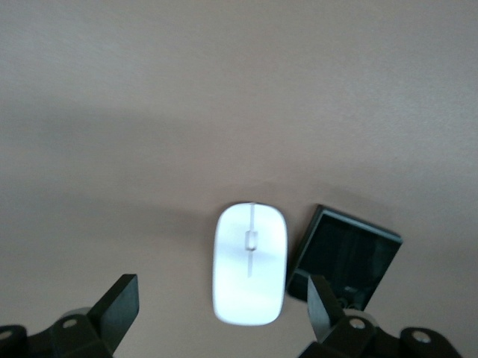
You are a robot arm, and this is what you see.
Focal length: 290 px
Q: From the camera's view, does putting your hand on the left side of the black phone at (346, 249) and pushing move the black phone at (346, 249) toward the white mouse at (251, 230)?
A: no
Q: Which side of the white mouse at (251, 230), right or left in the camera view, faces away from the black phone at (346, 249)?
A: left
